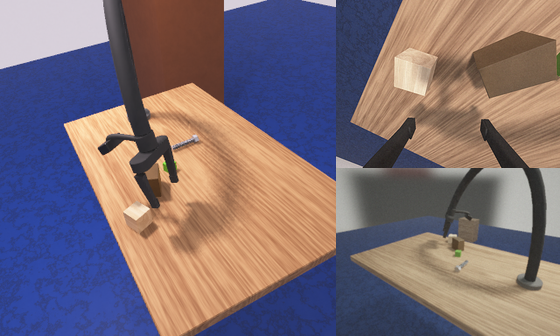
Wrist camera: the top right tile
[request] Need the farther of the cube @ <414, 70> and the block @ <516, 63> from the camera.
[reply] The cube
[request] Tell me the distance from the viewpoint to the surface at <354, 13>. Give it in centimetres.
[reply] About 99.4 cm
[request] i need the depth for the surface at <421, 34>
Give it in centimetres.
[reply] About 16.5 cm
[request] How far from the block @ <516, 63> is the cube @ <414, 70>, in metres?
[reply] About 0.118 m
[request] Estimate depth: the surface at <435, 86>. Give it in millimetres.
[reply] About 214 mm
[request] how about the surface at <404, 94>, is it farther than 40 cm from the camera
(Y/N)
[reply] N
